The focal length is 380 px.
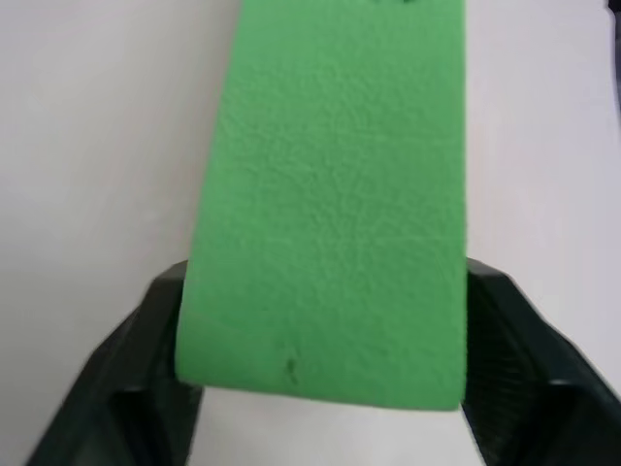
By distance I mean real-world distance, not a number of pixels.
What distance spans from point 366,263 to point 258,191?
0.070ft

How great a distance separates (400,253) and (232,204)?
2.9 cm

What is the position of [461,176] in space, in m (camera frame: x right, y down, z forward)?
(0.026, -0.009, 0.064)

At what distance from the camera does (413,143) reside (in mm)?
65

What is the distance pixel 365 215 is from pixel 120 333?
0.04m

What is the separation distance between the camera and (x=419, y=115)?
6.6 cm

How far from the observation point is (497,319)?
2.47 inches

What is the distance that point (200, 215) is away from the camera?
0.07m

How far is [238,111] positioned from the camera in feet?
0.22

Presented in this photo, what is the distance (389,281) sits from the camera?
6.1 centimetres

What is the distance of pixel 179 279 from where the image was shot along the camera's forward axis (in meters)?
0.07

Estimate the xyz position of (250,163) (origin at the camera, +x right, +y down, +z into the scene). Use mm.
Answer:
(-9, -12, 65)

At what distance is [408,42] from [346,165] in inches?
1.04

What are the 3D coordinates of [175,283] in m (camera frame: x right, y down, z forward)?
(-0.023, 0.009, 0.068)

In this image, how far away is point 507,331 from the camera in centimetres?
6.1

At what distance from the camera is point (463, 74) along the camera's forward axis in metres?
0.07
